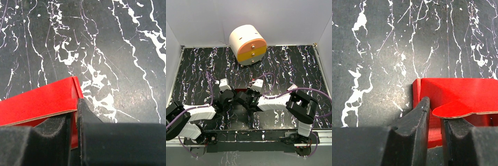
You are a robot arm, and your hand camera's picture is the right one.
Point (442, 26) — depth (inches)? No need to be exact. 9 in
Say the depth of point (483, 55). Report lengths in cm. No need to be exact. 25 cm
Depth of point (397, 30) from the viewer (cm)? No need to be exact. 21 cm
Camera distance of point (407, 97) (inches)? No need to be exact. 8 in
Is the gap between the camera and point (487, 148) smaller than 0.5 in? nope
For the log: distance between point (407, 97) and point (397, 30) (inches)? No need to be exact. 4 in
